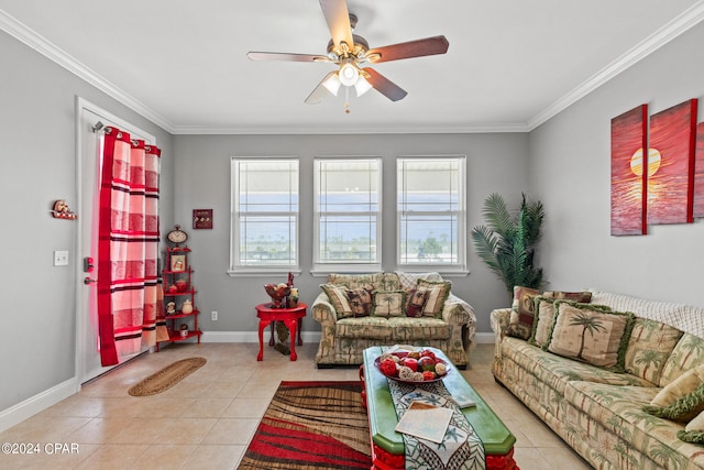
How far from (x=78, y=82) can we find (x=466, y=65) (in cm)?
326

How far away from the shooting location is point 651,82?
2658 mm

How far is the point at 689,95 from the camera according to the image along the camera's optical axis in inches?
92.9

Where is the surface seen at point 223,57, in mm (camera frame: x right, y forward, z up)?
(-1014, 2883, 1402)

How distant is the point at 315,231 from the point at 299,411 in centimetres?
233

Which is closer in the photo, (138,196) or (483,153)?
(138,196)

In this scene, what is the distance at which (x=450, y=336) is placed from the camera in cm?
355

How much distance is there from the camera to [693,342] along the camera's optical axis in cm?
205

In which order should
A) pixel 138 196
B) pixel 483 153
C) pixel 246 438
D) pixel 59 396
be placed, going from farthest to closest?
pixel 483 153 → pixel 138 196 → pixel 59 396 → pixel 246 438

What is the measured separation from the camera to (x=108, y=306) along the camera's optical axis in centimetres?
325

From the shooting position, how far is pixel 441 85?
3.38 meters

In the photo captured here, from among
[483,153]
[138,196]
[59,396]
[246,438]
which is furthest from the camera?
[483,153]

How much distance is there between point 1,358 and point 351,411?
7.75ft

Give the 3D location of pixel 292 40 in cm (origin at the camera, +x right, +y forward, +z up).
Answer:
(-43, 264, 141)

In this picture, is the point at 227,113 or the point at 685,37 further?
the point at 227,113

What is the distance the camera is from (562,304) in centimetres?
273

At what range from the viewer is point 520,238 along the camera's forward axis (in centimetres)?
402

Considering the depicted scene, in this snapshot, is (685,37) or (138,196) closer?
(685,37)

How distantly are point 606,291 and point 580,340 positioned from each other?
94 cm

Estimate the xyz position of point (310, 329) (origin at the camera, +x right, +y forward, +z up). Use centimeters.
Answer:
(-51, 452, -117)

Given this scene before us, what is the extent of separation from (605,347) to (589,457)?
0.75 meters

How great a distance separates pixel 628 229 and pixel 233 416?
10.9 feet

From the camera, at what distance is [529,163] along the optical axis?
453 cm
